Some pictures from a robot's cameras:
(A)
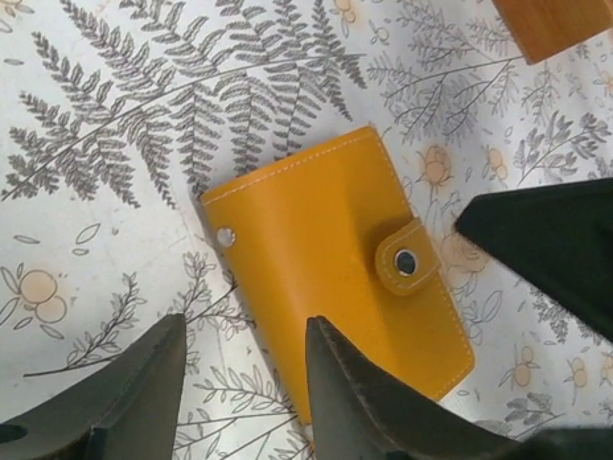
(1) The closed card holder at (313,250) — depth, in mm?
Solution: 194 mm
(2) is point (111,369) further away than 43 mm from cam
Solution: yes
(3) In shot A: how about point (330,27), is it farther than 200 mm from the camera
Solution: yes
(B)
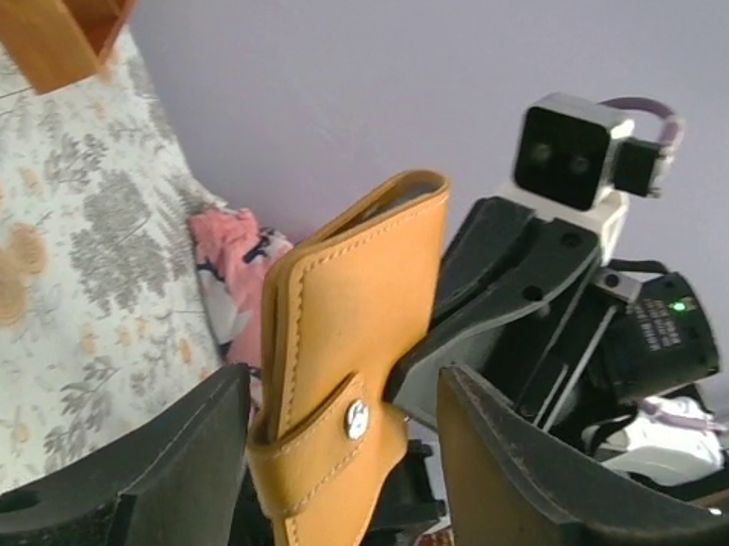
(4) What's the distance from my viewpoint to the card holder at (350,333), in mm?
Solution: 162 mm
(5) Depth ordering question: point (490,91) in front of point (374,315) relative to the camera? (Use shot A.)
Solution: no
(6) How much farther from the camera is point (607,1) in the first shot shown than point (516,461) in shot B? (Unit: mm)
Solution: 204 mm
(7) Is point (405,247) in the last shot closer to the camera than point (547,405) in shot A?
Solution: yes
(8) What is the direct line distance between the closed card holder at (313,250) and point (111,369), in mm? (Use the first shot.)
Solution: 102 mm
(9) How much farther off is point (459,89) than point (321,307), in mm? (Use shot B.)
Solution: 577 mm
